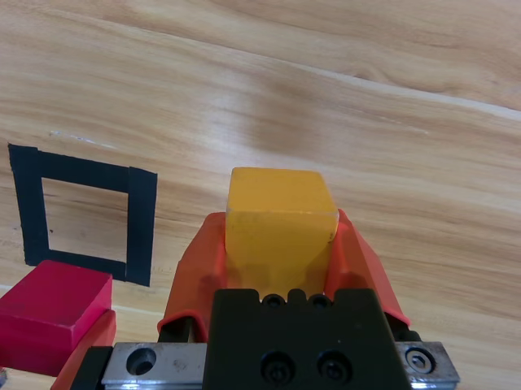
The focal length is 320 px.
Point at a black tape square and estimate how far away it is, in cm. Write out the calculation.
Location: (31, 164)
Edges: (18, 203), (153, 228)
Size in pixels = sqrt((153 - 18)^2 + (228 - 203)^2) = 137 px
Physical size: about 10.1 cm
Distance = focal length * physical size / size in pixels = 320 * 10.1 / 137 = 23.6 cm
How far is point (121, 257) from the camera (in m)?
0.252
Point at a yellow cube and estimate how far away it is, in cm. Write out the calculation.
Location: (282, 211)
Edges: (226, 230), (333, 236)
Size in pixels = sqrt((333 - 226)^2 + (236 - 230)^2) = 107 px
Physical size: about 4.0 cm
Distance = focal length * physical size / size in pixels = 320 * 4.0 / 107 = 12.0 cm
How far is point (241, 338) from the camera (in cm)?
7.0
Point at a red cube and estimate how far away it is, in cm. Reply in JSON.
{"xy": [50, 310], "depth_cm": 15.4}
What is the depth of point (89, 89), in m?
0.197
